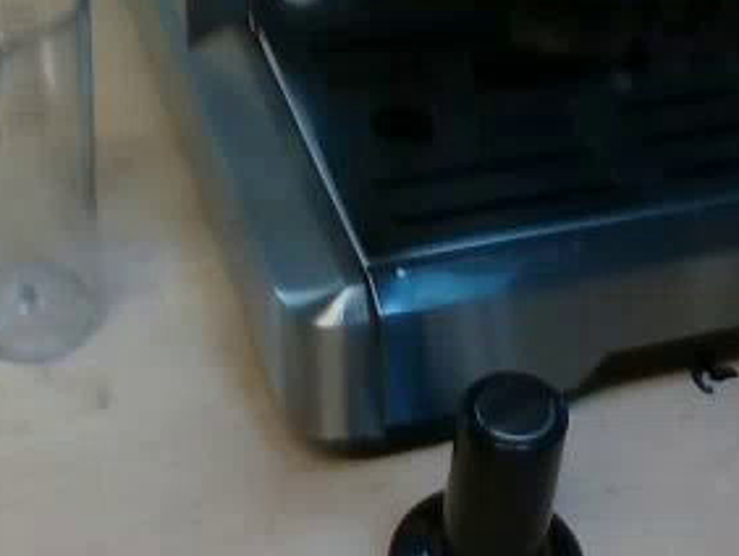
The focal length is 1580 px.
Checking: how far is point (656, 127) from my camera right now? Use centimetres. No need to be exact.

around 46 cm

Point (40, 552) closer than 90 cm to the lens?

yes

Straight-line distance, point (601, 546) to point (40, 552)? Use centimetres. No need to be exact.

around 15 cm

So how far away from us is point (601, 546) in this picture? Use centimetres. No need to be exact.

around 42 cm

Could you estimate how far point (208, 247) is from the camera? Use centimetres. No need to be exact.

around 49 cm

Point (108, 9) or point (399, 386), which one's closer?

point (399, 386)

